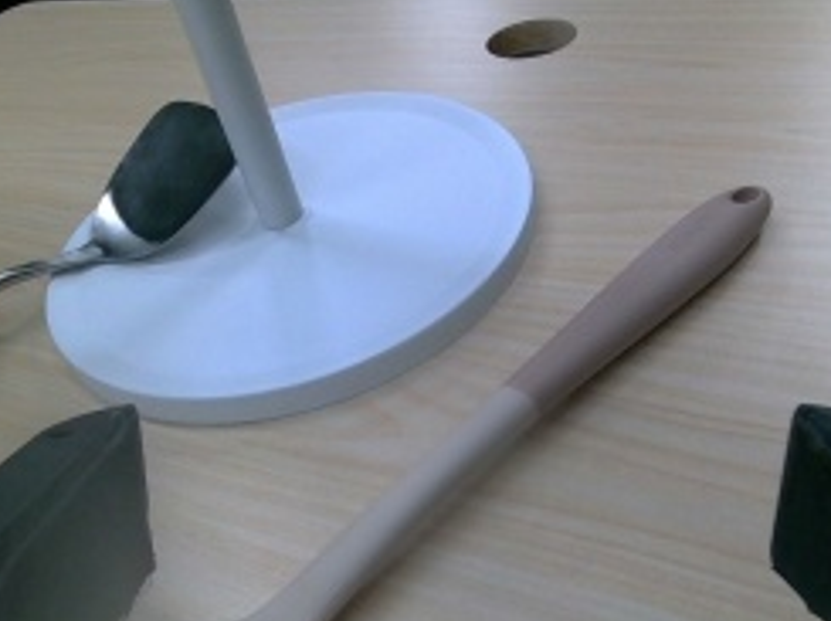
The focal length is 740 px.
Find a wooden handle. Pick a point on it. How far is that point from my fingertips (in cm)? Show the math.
Where the fingertips would meet: at (448, 434), depth ≈ 11.2 cm
Wooden handle: at (690, 256), depth ≈ 23.9 cm
Forward = object depth - fingertip depth = 23.9 - 11.2 = 12.7 cm
Right of the fingertips ≈ 8.8 cm
Down from the fingertips ≈ -5.0 cm
Total distance = √(forward² + right² + down²) = √(12.7² + 8.8² + (-5.0)²) = 16.2 cm
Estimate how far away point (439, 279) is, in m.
0.259
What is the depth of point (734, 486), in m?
0.191
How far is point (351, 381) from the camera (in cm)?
24.0
